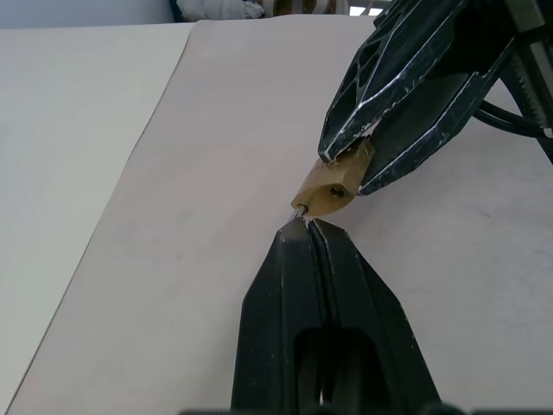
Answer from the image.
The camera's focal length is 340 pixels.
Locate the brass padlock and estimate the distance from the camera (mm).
(333, 182), 99 mm
